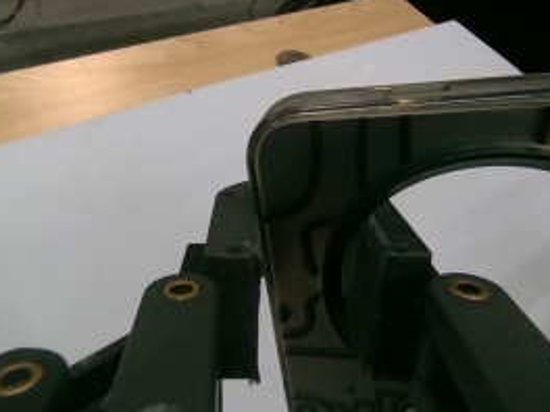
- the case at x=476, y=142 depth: 8.2 centimeters
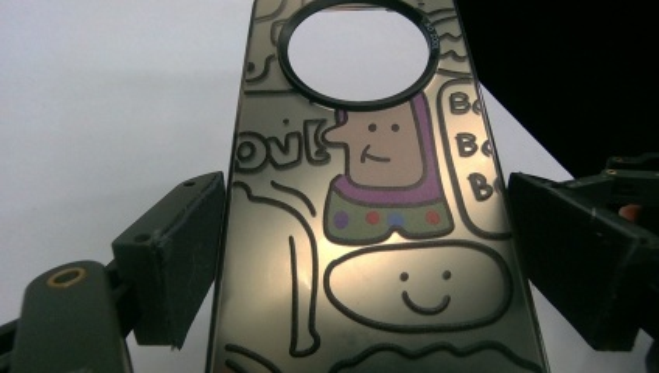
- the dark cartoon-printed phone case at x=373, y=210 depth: 8.3 centimeters
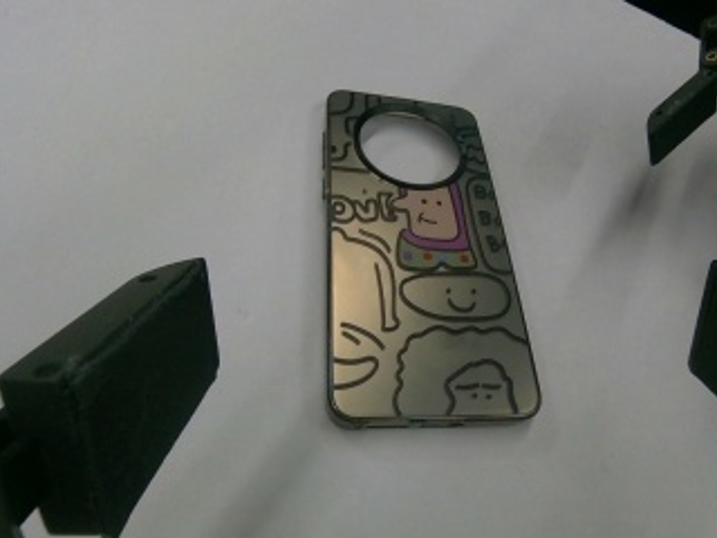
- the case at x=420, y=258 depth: 19.6 centimeters
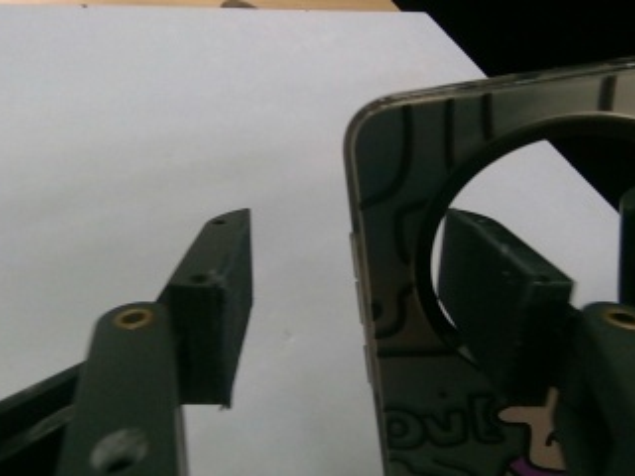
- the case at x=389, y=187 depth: 10.1 centimeters
